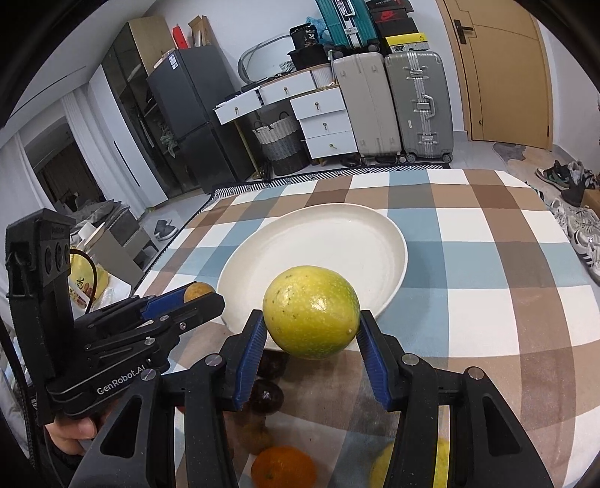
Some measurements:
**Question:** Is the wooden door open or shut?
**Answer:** The wooden door is shut.

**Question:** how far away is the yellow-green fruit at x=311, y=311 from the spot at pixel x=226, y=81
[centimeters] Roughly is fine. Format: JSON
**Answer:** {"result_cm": 272}

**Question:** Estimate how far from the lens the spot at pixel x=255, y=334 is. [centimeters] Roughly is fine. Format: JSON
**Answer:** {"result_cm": 10}

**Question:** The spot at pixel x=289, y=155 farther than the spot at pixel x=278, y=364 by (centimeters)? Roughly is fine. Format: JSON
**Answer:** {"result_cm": 159}

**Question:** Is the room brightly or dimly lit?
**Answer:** The room is brightly lit.

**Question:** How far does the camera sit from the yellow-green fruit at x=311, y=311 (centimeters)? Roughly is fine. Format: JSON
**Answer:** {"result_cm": 10}

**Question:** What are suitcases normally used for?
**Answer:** They are used for carrying clothes and belongings when travelling.

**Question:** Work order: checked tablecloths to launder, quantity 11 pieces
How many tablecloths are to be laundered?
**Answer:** The work order lists 11 tablecloths to launder.

